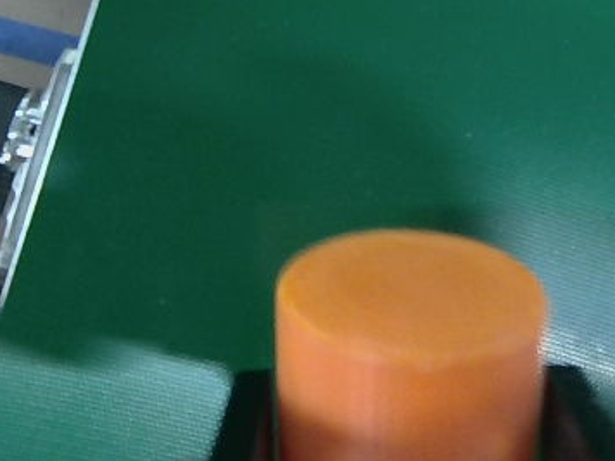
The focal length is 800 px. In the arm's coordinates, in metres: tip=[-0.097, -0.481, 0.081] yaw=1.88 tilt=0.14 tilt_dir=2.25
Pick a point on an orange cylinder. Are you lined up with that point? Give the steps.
Orange cylinder: at (412, 377)
Where the gripper would land: (403, 412)
Gap right in the image ≈ -0.004 m
Gap up in the image ≈ 0.019 m
Image right, in the arm's axes = (cos(yaw), sin(yaw)) = (cos(1.88), sin(1.88)) = (-0.304, 0.953)
Image up, in the arm's axes = (-sin(yaw), cos(yaw)) = (-0.953, -0.304)
Move = gap right · image right + gap up · image up = -0.004 · (-0.304, 0.953) + 0.019 · (-0.953, -0.304) = (-0.017, -0.010) m
New position = tip + move = (-0.097, -0.481) + (-0.017, -0.010) = (-0.114, -0.491) m
Length of the move = √((-0.017)² + (-0.010)²) = 0.01972 m
Lined up (within 0.02 m)? 0.01972 < 0.02, so yes
